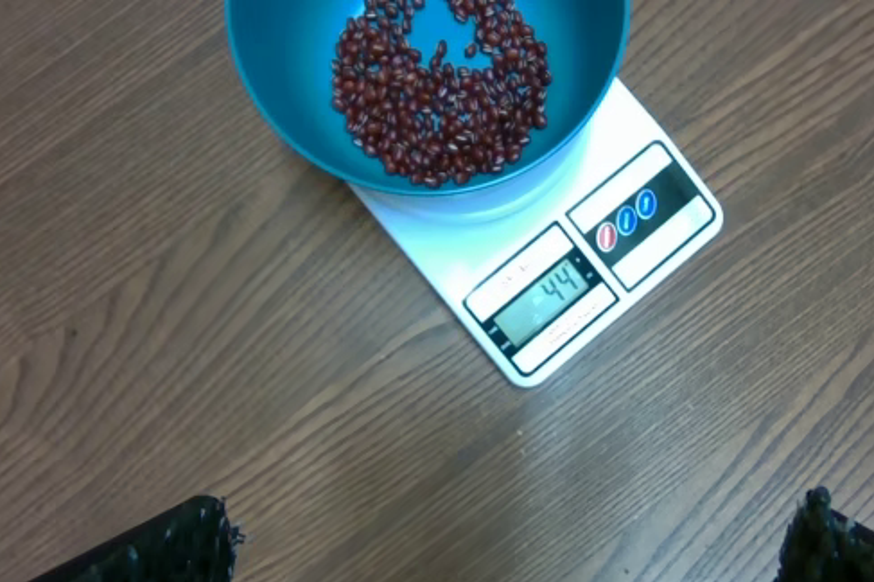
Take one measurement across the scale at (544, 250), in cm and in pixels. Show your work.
Physical size ≈ 15.1 cm
Edges: (438, 291), (651, 117)
Apparent size = sqrt((651 - 438)^2 + (291 - 117)^2) = 275 px
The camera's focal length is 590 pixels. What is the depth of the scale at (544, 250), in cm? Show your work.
Distance from the camera = focal length * physical size / apparent size = 590 * 15.1 / 275 = 32.4 cm
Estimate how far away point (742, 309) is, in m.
0.337
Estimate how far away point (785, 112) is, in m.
0.347
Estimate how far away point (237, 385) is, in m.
0.324
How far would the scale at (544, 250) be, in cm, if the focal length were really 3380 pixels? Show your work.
Distance from the camera = focal length * physical size / apparent size = 3380 * 15.1 / 275 = 185.6 cm
